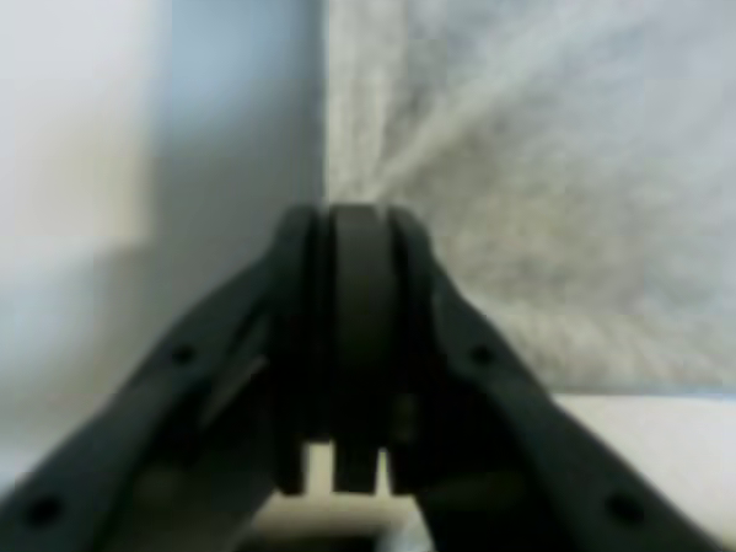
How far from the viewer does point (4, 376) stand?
14.0cm

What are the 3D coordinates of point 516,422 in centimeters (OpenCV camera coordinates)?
(1.6, 1.6, 7.3)

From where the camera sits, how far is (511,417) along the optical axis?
0.240ft

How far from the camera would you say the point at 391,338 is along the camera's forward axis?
0.093 m

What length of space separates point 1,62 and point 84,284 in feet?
0.161

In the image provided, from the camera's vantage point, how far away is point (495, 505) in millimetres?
75

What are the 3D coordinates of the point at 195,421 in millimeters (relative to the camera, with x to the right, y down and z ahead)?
(-20, 16, 75)

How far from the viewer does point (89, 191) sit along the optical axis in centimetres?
14.2

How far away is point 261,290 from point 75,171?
0.231 feet

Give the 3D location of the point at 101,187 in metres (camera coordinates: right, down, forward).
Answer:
(-0.058, -0.019, 0.143)

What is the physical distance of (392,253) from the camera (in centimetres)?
9.9

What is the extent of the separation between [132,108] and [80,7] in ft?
0.076

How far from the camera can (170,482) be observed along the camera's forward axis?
0.070 m

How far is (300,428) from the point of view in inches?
3.83

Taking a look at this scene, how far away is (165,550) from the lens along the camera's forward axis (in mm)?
70
